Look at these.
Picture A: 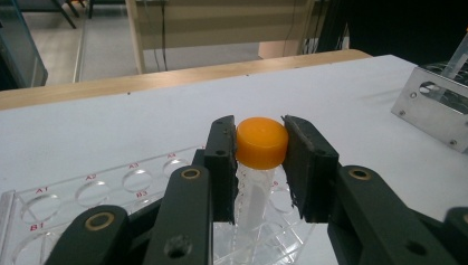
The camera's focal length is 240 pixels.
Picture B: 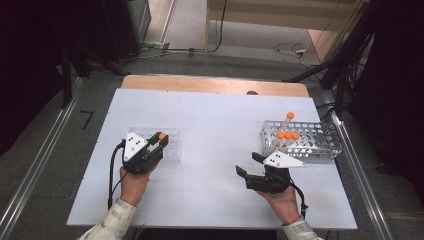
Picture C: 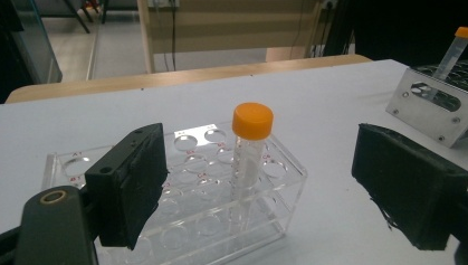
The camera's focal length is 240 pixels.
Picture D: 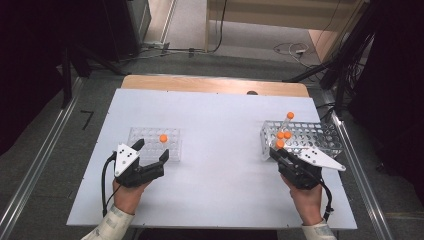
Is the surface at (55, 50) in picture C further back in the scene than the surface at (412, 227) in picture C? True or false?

True

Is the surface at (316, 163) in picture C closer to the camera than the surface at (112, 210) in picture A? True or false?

False

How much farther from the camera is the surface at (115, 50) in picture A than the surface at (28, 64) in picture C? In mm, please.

1185 mm

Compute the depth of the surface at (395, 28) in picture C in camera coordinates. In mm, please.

Approx. 1182 mm

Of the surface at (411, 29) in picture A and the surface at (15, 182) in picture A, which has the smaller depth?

The surface at (15, 182) in picture A

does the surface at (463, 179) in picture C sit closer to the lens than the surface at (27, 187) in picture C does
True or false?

True

